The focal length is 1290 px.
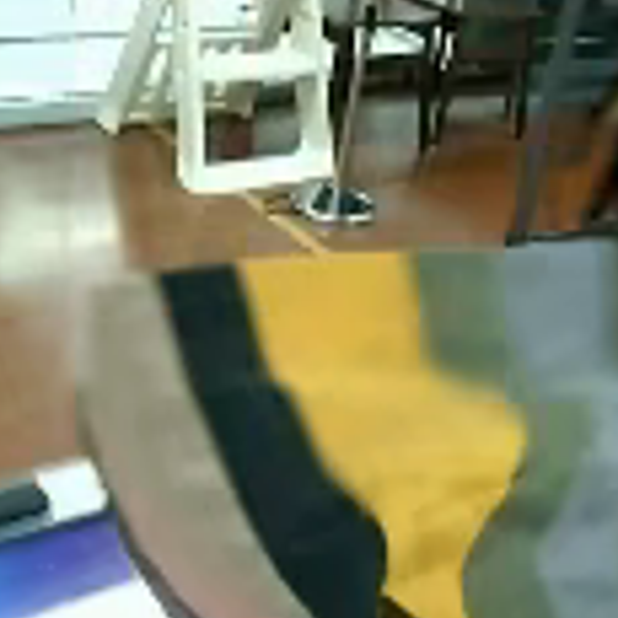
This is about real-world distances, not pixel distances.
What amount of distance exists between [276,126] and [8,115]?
0.79 m

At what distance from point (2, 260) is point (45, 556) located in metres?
1.96

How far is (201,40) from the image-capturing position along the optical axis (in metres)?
3.65

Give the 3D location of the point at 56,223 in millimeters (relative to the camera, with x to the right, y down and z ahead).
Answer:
(-614, -208, 3160)

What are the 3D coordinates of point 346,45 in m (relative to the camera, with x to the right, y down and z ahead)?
(0.114, -0.794, 3.986)

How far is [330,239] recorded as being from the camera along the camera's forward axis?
331.7cm

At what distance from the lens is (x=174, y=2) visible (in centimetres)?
355.4

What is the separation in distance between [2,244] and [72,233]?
176 millimetres

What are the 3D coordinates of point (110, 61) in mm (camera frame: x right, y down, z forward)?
(-610, -756, 4031)

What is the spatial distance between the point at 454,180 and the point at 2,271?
4.658 ft

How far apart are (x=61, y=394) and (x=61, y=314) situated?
0.33m

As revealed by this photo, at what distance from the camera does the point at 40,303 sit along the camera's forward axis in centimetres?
279.8

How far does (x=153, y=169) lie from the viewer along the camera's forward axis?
354.0 cm

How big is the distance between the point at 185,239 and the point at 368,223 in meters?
0.52

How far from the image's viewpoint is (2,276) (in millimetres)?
2887

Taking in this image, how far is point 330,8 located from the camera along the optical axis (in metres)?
4.05

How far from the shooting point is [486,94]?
4.41 m

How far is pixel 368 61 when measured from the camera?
405.4 cm
